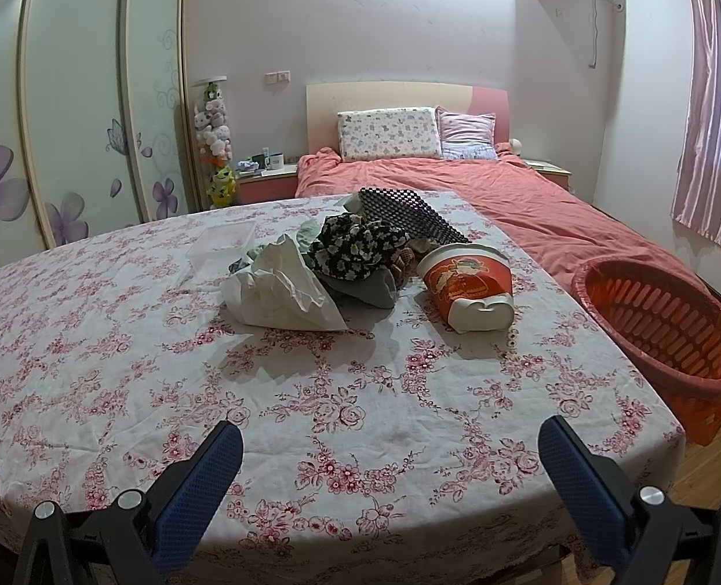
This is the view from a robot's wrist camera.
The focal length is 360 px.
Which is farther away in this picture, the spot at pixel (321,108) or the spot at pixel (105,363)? The spot at pixel (321,108)
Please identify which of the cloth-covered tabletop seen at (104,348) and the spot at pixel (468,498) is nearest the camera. The spot at pixel (468,498)
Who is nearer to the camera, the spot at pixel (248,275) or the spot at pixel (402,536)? The spot at pixel (402,536)
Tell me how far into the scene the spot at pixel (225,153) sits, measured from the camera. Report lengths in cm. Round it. Approximately 217 cm
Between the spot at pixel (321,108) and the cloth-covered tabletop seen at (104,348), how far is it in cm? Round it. Approximately 230 cm
